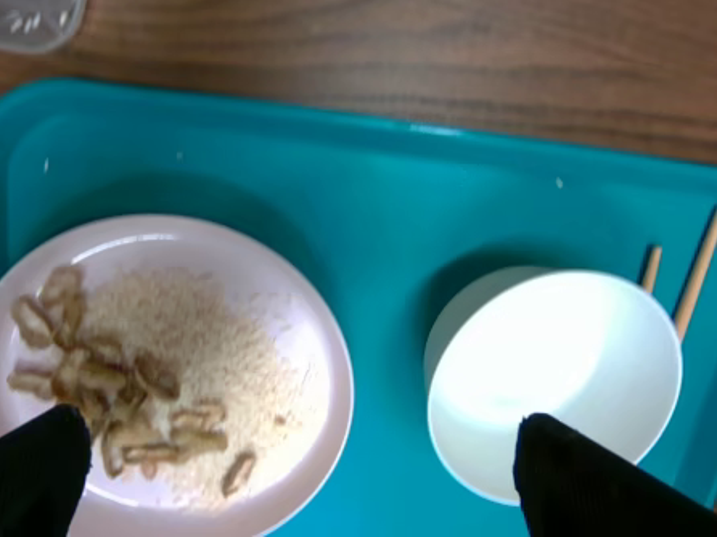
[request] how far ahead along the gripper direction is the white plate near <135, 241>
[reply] Estimated 15.3 centimeters.
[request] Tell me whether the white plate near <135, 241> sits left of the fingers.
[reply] yes
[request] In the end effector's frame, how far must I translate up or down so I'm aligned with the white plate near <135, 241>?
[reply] It's 3.4 centimeters down.
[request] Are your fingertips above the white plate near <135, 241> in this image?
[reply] No.
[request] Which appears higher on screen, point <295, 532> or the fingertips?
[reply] The fingertips are higher in the image.
